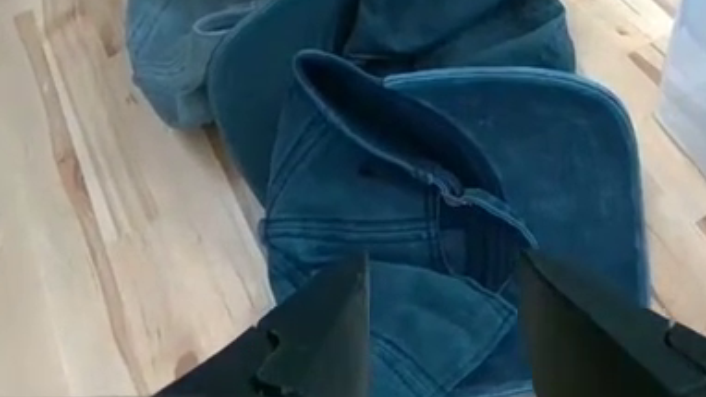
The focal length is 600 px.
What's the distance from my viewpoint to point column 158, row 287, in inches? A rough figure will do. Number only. 15
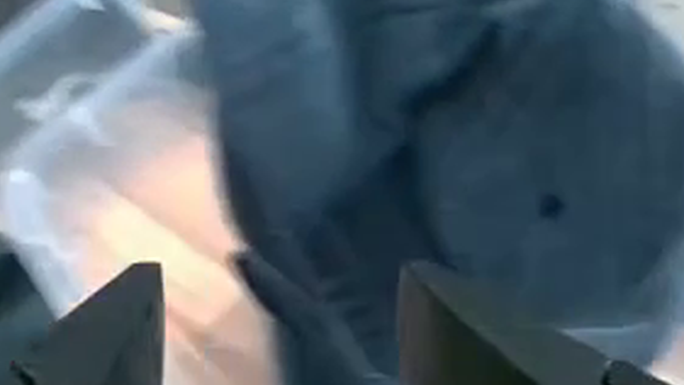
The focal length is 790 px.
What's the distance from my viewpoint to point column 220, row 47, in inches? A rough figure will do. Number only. 10
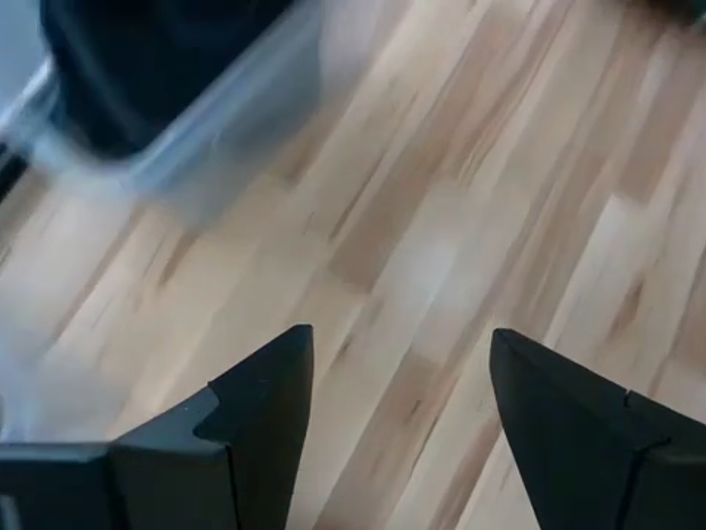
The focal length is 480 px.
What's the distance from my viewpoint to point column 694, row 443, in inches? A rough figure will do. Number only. 2
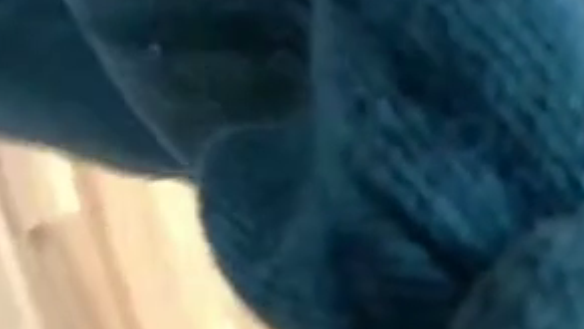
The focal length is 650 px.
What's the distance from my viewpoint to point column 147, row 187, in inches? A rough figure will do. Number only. 16
